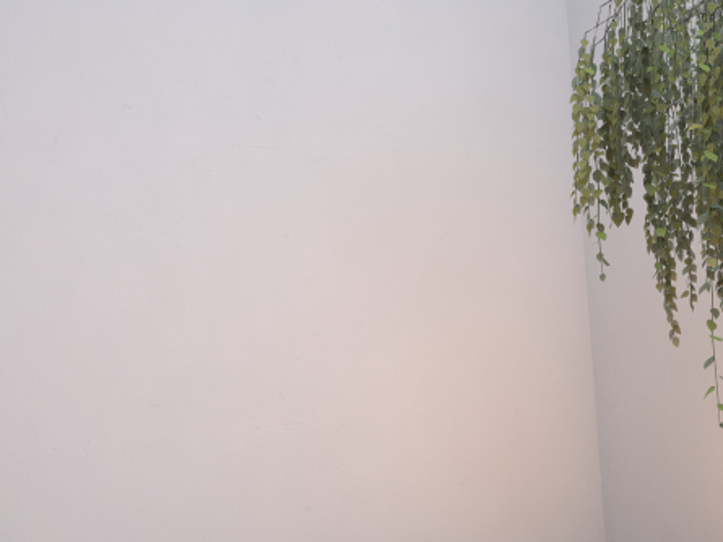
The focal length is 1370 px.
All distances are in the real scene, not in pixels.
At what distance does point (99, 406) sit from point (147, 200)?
2.06ft

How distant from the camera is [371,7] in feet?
16.4

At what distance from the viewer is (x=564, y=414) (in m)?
5.22

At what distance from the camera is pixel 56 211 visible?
4322 mm

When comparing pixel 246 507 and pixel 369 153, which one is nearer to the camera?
pixel 246 507

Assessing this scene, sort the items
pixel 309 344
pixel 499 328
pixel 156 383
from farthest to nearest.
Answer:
pixel 499 328, pixel 309 344, pixel 156 383

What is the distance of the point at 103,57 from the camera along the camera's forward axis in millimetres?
4464

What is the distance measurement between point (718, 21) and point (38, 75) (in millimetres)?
2234

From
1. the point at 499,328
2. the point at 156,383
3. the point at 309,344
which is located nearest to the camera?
the point at 156,383

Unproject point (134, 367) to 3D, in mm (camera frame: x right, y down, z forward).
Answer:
(-639, 296, 4366)

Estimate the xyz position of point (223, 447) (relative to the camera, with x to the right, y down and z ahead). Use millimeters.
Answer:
(-409, 548, 4475)

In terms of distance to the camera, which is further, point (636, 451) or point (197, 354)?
point (636, 451)

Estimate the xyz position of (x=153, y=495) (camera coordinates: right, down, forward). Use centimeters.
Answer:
(-59, 67, 434)

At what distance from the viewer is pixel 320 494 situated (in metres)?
4.63

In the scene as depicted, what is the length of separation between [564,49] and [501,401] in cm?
140

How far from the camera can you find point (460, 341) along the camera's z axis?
5006 millimetres

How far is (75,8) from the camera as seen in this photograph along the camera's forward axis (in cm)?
445

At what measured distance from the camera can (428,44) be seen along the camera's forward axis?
5.10 m

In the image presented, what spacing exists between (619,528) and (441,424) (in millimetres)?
866

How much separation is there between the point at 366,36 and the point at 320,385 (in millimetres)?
1198

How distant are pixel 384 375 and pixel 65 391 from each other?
1.04m

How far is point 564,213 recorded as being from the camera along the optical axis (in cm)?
535

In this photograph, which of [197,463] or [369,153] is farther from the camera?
[369,153]
